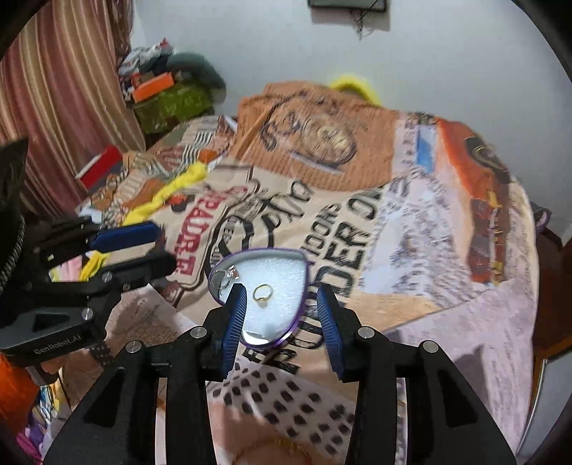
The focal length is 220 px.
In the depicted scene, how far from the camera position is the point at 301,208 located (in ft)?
1.084

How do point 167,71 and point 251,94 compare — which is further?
point 251,94

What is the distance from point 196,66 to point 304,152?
1268mm

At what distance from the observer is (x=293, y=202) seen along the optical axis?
0.346m

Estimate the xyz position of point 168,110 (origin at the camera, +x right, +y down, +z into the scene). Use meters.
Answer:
(-0.718, -0.816, 1.133)

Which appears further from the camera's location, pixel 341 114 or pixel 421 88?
pixel 421 88

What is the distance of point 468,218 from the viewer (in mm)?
266

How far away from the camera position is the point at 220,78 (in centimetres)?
123.0

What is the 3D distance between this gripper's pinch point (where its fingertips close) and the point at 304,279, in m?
0.073

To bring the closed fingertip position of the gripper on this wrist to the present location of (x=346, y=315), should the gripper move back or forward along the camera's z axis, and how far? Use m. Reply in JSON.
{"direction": "back", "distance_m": 0.039}

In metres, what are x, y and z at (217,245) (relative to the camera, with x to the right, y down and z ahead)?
(-0.076, 0.011, 0.268)

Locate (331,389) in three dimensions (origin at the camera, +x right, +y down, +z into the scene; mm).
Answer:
(39, 114, 132)

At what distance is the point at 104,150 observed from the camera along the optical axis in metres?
0.846

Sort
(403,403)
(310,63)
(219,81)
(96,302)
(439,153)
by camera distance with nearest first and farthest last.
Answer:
(96,302)
(403,403)
(439,153)
(310,63)
(219,81)

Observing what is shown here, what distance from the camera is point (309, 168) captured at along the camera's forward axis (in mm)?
424

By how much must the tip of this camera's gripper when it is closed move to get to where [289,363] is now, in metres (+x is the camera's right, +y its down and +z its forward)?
(0.007, 0.068, 0.031)

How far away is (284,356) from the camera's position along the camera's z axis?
174 mm

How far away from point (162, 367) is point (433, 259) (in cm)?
26.4

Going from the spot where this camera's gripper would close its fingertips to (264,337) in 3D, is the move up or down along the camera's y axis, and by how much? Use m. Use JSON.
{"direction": "down", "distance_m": 0.049}

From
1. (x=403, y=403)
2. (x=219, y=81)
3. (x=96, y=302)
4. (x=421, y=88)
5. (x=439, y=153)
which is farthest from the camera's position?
(x=219, y=81)

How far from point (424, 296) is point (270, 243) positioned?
17.5cm

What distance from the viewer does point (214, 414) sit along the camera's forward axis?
0.411ft

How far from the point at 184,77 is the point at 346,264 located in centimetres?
153.1

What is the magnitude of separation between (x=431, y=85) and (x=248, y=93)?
116.8cm

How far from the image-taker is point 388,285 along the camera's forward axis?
198 mm

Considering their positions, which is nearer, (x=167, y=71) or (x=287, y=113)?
(x=287, y=113)

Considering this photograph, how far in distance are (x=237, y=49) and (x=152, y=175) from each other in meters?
1.047
